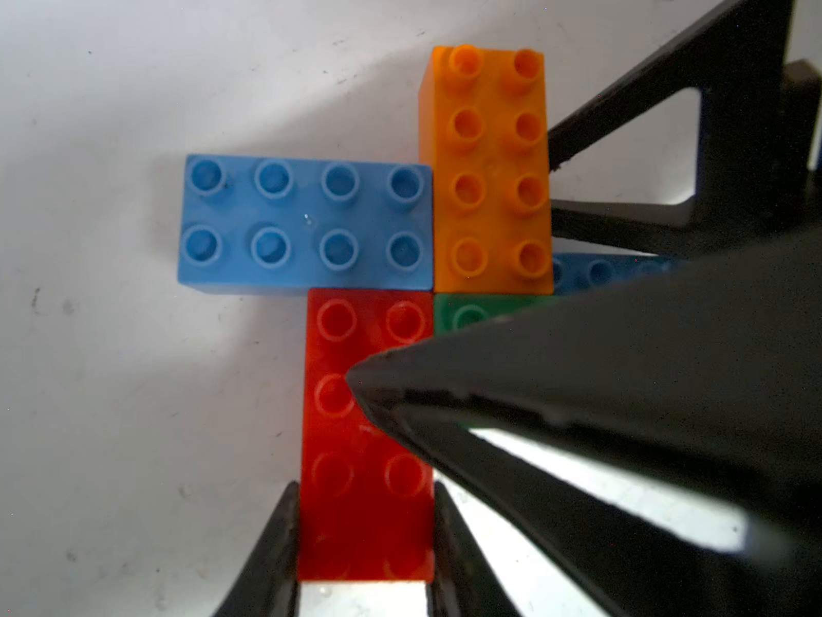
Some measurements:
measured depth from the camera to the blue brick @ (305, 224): 8.6 cm
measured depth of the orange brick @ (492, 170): 9.0 cm
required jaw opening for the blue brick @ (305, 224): 3.2 cm
